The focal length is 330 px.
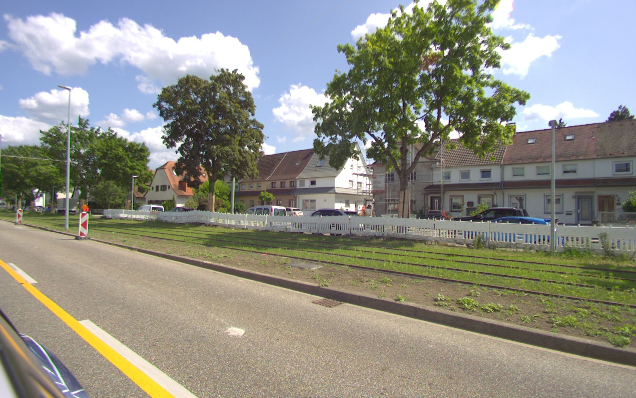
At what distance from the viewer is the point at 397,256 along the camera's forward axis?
10634 millimetres

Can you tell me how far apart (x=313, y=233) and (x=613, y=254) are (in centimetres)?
1257

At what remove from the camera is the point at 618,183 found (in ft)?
77.8

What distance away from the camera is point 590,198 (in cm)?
2521

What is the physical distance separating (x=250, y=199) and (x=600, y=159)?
1616 inches

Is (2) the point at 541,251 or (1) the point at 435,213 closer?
(2) the point at 541,251

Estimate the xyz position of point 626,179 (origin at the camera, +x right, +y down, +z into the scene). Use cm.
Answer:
(2254, -131, 2377)

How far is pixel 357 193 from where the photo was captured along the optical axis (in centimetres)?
3683

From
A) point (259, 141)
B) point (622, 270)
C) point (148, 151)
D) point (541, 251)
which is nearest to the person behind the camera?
point (622, 270)

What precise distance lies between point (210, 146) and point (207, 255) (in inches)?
696

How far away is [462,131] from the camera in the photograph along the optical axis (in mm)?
16052

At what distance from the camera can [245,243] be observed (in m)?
13.9

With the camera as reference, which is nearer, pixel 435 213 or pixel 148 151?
pixel 435 213

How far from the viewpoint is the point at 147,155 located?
39.1 meters

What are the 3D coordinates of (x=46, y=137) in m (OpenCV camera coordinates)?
(-37.16, -8.14, 46.01)

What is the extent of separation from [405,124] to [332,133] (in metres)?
4.15

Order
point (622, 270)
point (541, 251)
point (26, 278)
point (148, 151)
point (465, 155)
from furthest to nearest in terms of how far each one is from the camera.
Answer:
point (148, 151)
point (465, 155)
point (541, 251)
point (622, 270)
point (26, 278)

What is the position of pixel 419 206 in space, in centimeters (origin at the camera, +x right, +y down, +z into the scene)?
(1085, 82, 3366)

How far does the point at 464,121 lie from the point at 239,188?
138ft

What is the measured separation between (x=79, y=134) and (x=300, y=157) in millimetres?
31820

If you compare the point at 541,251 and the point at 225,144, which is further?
the point at 225,144

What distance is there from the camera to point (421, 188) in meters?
33.6

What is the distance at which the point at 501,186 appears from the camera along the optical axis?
94.0 feet
